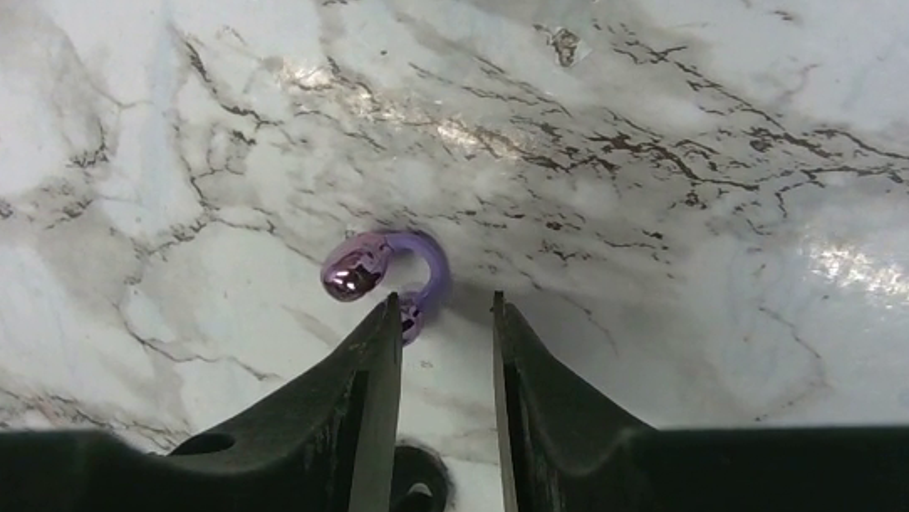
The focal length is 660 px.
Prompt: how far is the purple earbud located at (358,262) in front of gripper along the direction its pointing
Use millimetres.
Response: 10 millimetres

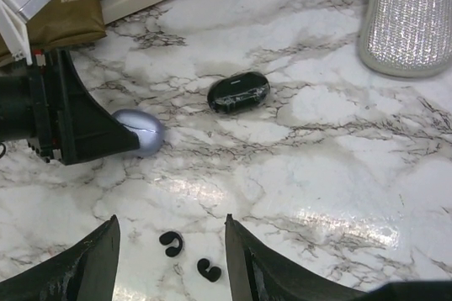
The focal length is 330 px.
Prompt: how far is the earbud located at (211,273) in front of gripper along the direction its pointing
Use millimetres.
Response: 64 millimetres

